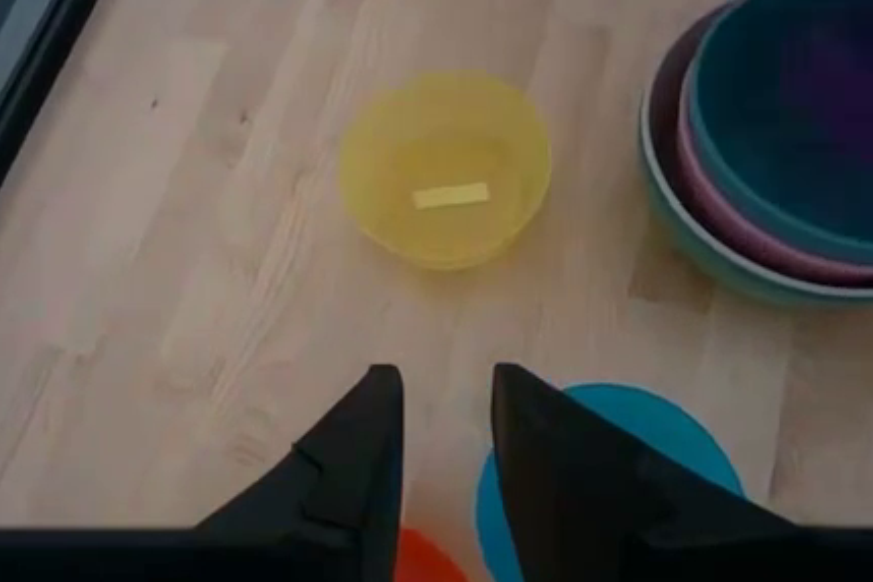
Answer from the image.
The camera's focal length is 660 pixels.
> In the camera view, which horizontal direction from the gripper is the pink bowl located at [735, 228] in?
Right.
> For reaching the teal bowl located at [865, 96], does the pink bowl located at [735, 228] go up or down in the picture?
Up.
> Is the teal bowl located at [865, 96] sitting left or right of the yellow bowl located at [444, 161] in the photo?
Right.
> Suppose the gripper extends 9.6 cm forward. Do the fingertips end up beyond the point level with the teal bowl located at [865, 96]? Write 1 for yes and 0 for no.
0
